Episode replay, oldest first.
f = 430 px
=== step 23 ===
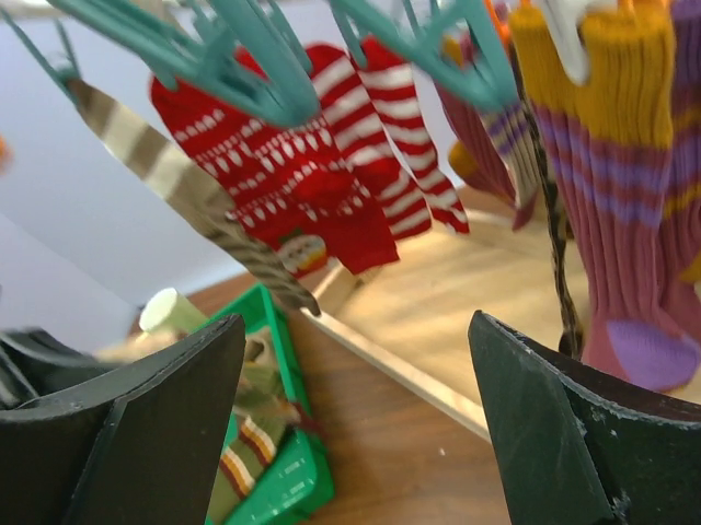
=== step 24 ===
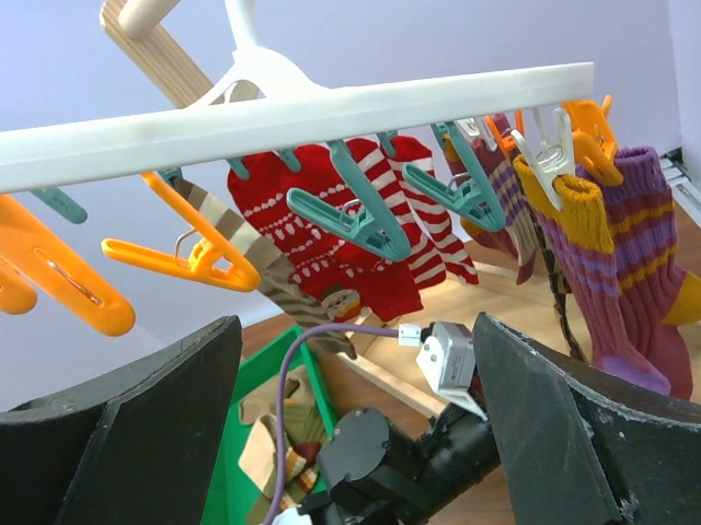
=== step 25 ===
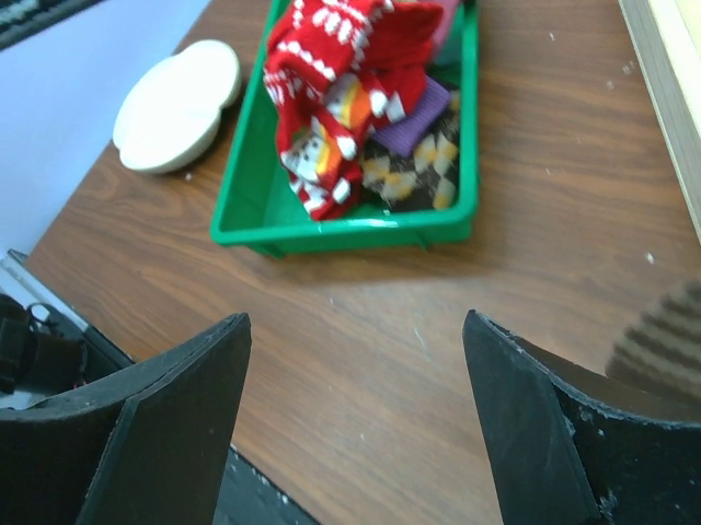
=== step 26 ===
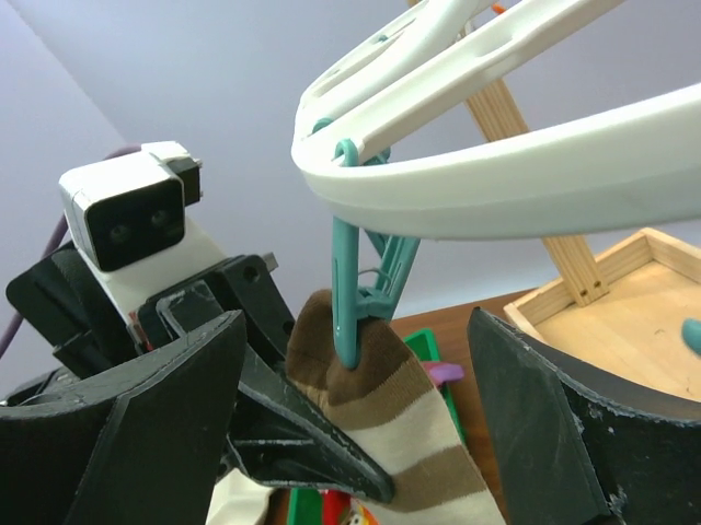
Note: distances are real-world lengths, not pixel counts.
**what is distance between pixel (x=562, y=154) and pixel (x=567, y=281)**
About 61.0 centimetres.

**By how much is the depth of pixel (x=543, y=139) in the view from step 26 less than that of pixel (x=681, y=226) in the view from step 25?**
24.3 centimetres.

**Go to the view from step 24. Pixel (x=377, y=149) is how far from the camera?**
About 49.3 centimetres.

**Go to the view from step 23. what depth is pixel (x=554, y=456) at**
About 8.5 centimetres.

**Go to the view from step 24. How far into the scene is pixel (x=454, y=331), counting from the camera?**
About 33.0 centimetres.

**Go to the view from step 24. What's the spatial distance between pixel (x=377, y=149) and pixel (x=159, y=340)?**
About 89.2 centimetres.

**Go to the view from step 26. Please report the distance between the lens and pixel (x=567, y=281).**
About 61.1 centimetres.

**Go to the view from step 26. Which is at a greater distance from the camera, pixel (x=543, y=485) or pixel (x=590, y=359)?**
Pixel (x=590, y=359).

